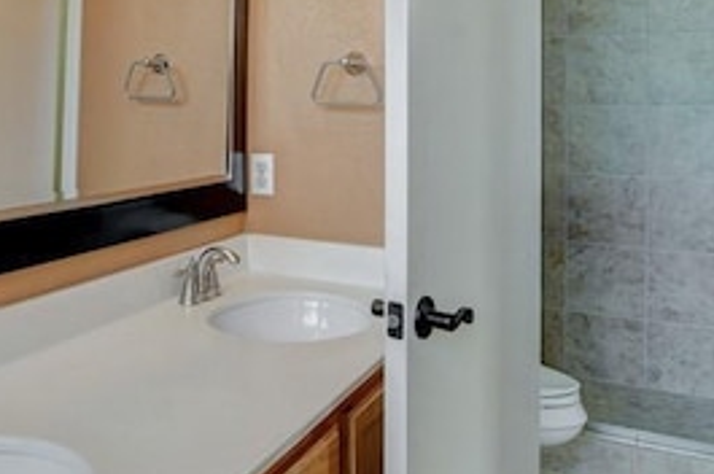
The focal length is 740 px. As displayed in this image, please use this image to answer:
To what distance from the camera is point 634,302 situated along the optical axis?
3.49m

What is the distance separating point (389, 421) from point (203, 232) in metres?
0.85

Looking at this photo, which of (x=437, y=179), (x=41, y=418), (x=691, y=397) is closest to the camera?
(x=41, y=418)

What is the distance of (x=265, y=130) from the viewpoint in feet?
6.90

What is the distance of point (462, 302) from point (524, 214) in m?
0.38

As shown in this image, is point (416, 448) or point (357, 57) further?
point (357, 57)

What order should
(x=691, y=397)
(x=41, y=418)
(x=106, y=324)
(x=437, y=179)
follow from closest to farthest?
(x=41, y=418), (x=437, y=179), (x=106, y=324), (x=691, y=397)

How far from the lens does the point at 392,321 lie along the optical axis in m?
1.24

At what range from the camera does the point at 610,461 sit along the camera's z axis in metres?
3.05

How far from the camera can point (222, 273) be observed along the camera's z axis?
2018 millimetres

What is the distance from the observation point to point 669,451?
305cm

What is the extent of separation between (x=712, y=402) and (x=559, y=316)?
0.57 meters

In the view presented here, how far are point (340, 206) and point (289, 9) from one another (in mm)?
560

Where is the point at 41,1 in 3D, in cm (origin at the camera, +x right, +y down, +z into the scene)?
(-62, -47, 134)

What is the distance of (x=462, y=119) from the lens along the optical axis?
1386 mm

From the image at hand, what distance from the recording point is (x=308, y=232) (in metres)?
2.11

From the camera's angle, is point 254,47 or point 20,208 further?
point 254,47

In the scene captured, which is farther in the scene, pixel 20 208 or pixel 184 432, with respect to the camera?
pixel 20 208

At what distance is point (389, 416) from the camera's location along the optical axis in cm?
128

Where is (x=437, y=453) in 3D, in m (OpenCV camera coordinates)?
(0.11, 0.35, 1.40)

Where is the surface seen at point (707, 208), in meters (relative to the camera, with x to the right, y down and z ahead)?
(1.27, -0.15, 3.35)

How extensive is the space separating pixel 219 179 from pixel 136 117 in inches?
14.9

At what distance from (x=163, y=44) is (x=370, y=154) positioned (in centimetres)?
62
